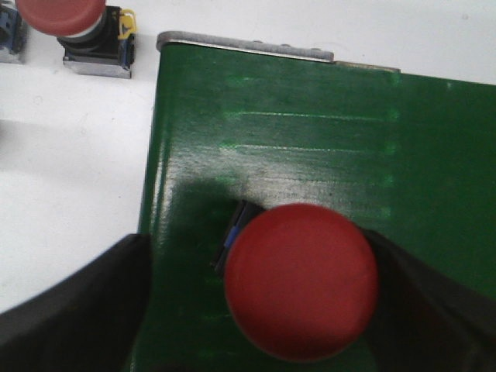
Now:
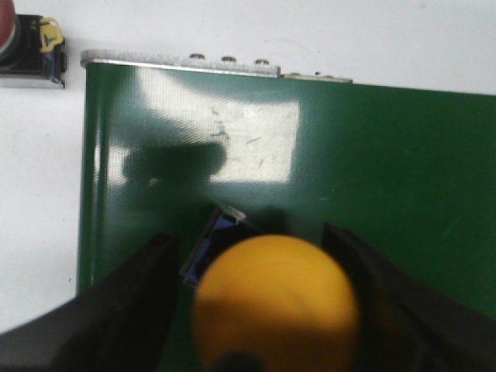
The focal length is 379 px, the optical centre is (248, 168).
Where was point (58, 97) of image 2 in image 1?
[124, 85]
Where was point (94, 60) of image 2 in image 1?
[170, 39]
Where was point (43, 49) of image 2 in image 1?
[119, 37]
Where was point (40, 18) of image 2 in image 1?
[120, 9]
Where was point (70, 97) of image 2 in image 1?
[135, 86]
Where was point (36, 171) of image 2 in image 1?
[100, 150]
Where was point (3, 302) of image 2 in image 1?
[59, 269]
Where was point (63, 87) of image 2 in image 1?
[129, 76]
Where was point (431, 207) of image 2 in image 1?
[474, 194]
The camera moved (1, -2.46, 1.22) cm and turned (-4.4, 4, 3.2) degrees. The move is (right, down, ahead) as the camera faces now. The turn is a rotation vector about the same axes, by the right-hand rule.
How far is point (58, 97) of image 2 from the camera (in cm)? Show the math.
Match in image 1: (124, 85)
Lens distortion: small
Corrected for the turn = (124, 85) rotated by (4.4, -4, -3.2) degrees = (86, 59)
Shift in y = 59 - 97 = -38 px
Pixels from centre = 59 - 168 = -109 px
Depth = (focal length * move down - pixels from centre * move ahead) / shift = (379 * (-2.46) - (-109) * 1.22) / (-38) = (-932.34 - (-132.98)) / (-38) = -799.36 / (-38) = 21.0 cm
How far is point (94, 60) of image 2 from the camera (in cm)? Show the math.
Match in image 1: (170, 39)
Lens distortion: small
Corrected for the turn = (170, 39) rotated by (4.4, -4, -3.2) degrees = (131, 8)
Shift in y = 8 - 60 = -52 px
Pixels from centre = 8 - 168 = -160 px
Depth = (focal length * move down - pixels from centre * move ahead) / shift = (379 * (-2.46) - (-160) * 1.22) / (-52) = (-932.34 - (-195.2)) / (-52) = -737.14 / (-52) = 14.2 cm
